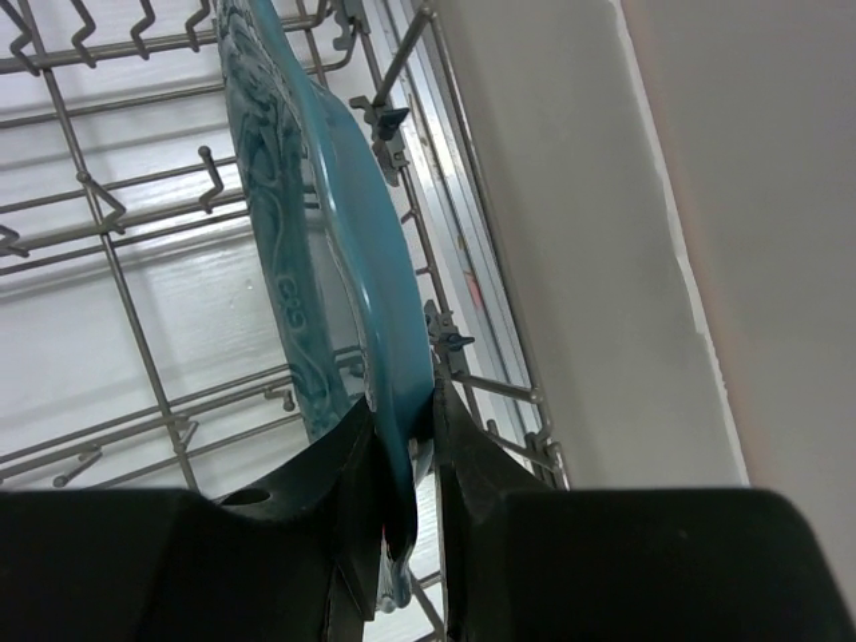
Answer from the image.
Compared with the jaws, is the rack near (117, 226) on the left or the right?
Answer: With respect to the fingers, the rack near (117, 226) is located on the left.
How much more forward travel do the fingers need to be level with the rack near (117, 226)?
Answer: Ignoring sideways offset, the rack near (117, 226) is ahead of the fingertips along the approach axis by 5.8 inches.
